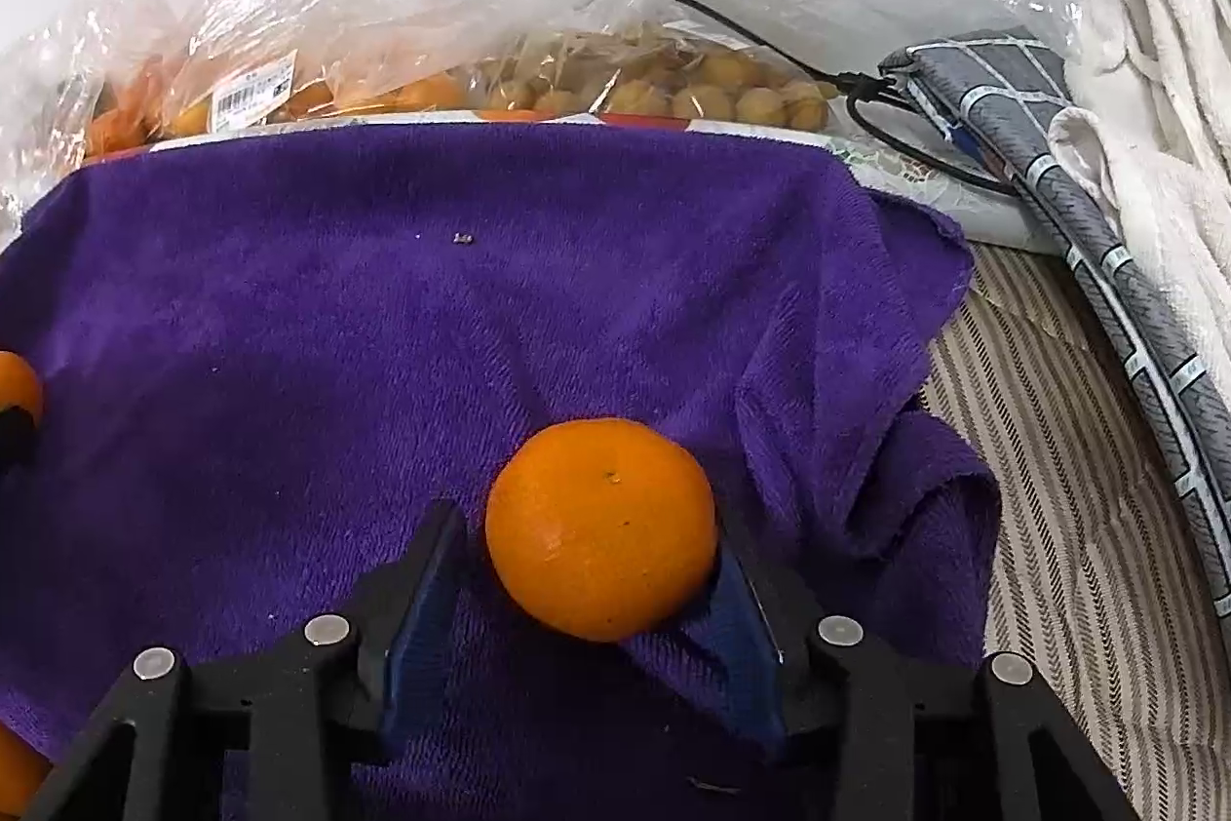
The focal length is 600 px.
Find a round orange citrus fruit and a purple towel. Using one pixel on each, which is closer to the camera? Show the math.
Round orange citrus fruit: at (600, 527), depth ≈ 9.7 cm
Purple towel: at (281, 343), depth ≈ 17.0 cm
Comparison: 9.7 < 17.0
Closer: round orange citrus fruit
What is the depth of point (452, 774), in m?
0.096
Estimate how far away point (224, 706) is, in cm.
6.0
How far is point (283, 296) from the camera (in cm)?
18.3
